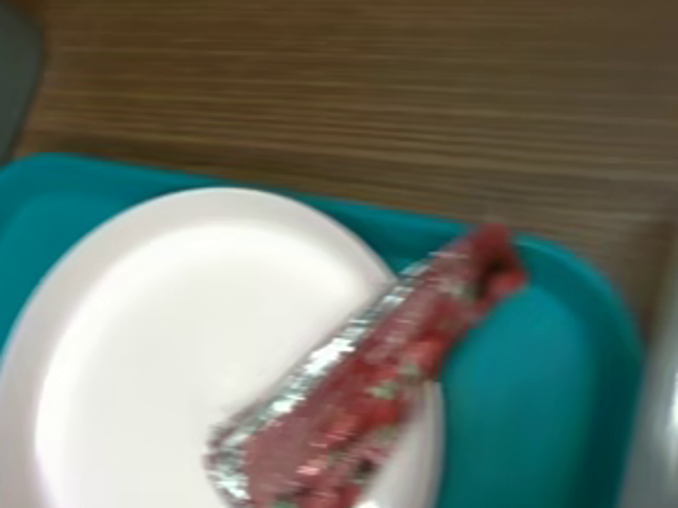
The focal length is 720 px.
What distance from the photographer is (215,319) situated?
0.964 ft

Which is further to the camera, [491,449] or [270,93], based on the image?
[270,93]

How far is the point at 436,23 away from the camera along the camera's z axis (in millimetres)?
308

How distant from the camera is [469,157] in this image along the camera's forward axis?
0.289 meters

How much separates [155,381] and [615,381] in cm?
17.8

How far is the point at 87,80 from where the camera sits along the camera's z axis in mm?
353

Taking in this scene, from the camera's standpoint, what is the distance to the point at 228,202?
0.288 m

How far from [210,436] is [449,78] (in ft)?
0.572

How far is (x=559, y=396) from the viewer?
0.828 feet

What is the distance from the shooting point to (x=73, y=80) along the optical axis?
355mm

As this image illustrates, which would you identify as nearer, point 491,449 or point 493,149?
point 491,449

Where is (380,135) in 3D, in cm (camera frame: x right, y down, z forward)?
(1.7, -4.8, 30.1)

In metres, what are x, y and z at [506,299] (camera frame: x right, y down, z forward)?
(0.062, 0.017, 0.265)

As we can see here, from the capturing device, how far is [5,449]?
290 mm

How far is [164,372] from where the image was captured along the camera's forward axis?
0.964 ft

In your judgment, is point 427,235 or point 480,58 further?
point 480,58

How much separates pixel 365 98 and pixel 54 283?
0.505 ft

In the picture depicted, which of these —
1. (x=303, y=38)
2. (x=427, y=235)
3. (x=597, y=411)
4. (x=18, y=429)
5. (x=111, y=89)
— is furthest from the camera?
(x=111, y=89)

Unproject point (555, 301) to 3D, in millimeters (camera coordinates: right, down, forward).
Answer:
(78, 17, 260)

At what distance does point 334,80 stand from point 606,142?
0.376 ft

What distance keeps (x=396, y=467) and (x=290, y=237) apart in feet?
0.319

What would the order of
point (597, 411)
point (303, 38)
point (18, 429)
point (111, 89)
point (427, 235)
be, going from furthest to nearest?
point (111, 89)
point (303, 38)
point (18, 429)
point (427, 235)
point (597, 411)

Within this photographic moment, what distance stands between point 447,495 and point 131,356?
0.464 ft
